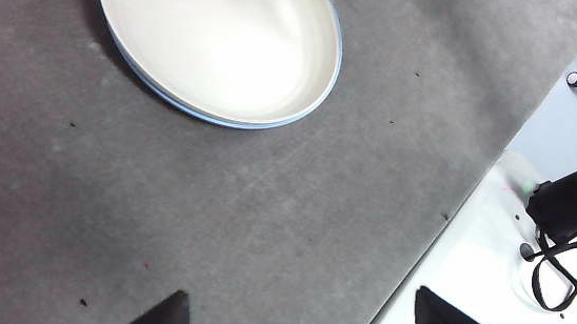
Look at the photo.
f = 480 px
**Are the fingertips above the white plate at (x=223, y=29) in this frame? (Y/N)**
N

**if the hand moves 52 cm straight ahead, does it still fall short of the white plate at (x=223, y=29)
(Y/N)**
N

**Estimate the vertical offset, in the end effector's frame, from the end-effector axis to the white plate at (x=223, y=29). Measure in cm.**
up: 5.4 cm

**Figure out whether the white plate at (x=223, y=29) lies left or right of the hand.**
left

